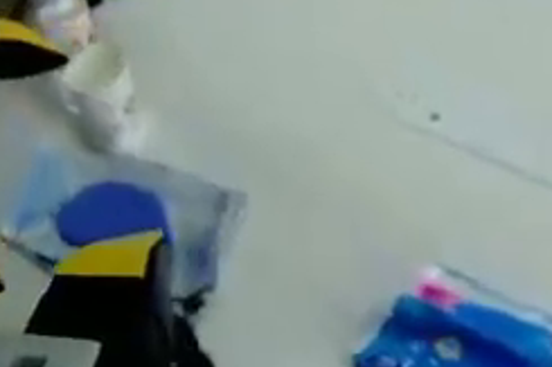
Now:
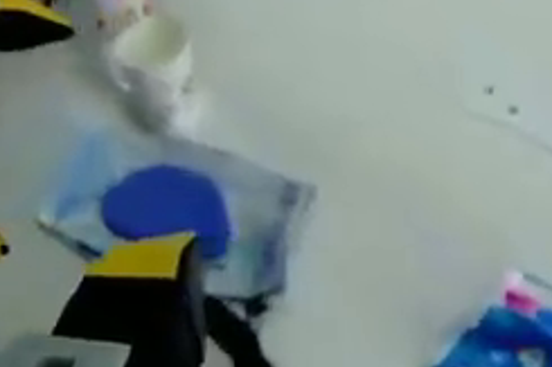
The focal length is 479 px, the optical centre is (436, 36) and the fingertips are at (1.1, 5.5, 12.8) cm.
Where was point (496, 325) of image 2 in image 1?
[409, 315]
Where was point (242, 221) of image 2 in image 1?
[180, 229]
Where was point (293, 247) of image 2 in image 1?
[224, 250]
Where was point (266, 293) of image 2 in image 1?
[201, 292]
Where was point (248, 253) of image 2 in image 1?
[185, 257]
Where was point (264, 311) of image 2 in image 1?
[200, 308]
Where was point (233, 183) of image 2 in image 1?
[173, 194]
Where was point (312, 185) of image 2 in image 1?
[241, 193]
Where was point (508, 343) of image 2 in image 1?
[423, 333]
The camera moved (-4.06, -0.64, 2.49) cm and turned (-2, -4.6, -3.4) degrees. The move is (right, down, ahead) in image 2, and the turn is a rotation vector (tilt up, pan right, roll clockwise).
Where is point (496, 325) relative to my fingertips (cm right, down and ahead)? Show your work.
Match in image 1: (409, 315)
Lens distortion: too large to triangulate
Depth ≈ 24.1 cm
Right of the camera ≈ 3.5 cm
Down from the camera ≈ 16.9 cm
Offset = (right, down, depth) − fingertips = (3.5, 16.9, 24.1) − (1.1, 5.5, 12.8) = (2.4, 11.4, 11.3) cm
Would the fingertips close on that exact spot? no
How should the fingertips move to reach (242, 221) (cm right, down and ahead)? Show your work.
Match in image 1: (180, 229)
Lens distortion: too large to triangulate
Depth ≈ 30.4 cm
Right of the camera ≈ -13.9 cm
Down from the camera ≈ 13.3 cm
Offset = (right, down, depth) − fingertips = (-13.9, 13.3, 30.4) − (1.1, 5.5, 12.8) = (-15.0, 7.8, 17.6) cm
Would the fingertips close on that exact spot? no
